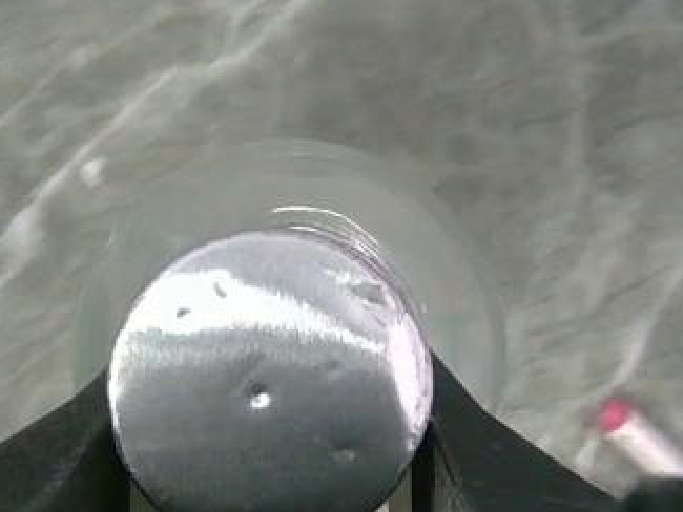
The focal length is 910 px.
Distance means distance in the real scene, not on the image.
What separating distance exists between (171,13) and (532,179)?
14.5 centimetres

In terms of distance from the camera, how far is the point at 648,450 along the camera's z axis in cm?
31.5

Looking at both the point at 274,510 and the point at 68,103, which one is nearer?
the point at 274,510

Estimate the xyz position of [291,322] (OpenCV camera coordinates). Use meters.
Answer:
(-0.006, 0.007, 0.099)

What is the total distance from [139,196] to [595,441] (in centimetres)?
18.4

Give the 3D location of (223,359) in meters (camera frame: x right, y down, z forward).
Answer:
(-0.013, 0.011, 0.099)

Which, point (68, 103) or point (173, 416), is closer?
point (173, 416)

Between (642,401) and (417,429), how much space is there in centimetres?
24.7

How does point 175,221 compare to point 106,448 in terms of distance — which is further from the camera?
point 175,221

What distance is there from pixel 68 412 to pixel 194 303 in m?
0.022

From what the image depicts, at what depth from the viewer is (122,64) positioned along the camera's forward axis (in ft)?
1.086

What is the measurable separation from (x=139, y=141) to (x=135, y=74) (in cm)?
2.5

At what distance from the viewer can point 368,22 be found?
33.1cm

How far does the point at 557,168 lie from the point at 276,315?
247 mm

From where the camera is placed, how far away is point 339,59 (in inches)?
13.01

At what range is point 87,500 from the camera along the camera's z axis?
8.7 cm

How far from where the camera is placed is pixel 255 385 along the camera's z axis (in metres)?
0.099

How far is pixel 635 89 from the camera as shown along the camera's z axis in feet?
1.080

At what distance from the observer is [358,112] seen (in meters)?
0.329

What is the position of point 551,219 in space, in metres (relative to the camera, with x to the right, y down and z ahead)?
(0.075, -0.013, 0.327)

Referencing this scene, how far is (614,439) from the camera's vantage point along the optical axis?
0.319 m
